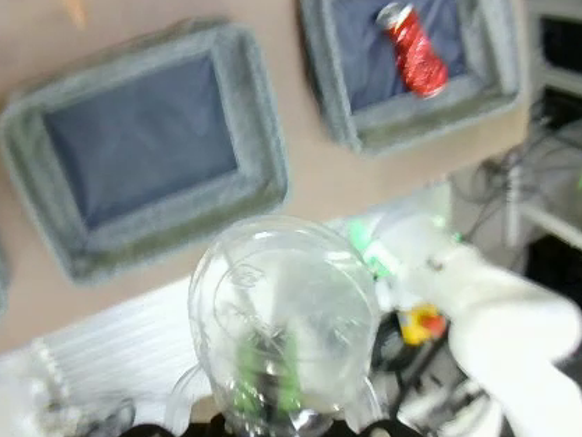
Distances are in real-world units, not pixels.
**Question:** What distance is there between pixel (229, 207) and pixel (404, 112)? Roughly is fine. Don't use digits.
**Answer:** Eleven inches.

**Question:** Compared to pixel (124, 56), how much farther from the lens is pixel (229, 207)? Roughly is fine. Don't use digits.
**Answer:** Six inches.

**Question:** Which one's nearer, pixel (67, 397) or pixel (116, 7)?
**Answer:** Pixel (116, 7).

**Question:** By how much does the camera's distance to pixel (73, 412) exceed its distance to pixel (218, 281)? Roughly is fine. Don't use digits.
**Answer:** Twenty-seven inches.

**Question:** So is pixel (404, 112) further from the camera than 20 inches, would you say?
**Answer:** Yes.

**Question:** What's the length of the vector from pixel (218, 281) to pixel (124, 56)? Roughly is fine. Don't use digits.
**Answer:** Seventeen inches.

